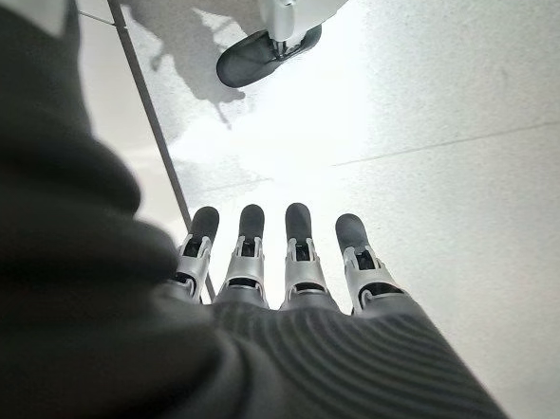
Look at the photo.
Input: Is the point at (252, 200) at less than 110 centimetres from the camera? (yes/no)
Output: yes
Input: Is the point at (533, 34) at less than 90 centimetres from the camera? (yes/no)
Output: yes
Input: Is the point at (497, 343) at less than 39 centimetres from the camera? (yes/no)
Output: no
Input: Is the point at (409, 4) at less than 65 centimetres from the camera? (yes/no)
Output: yes
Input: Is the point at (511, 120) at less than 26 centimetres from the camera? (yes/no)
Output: no
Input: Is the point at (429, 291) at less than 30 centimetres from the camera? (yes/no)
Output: no
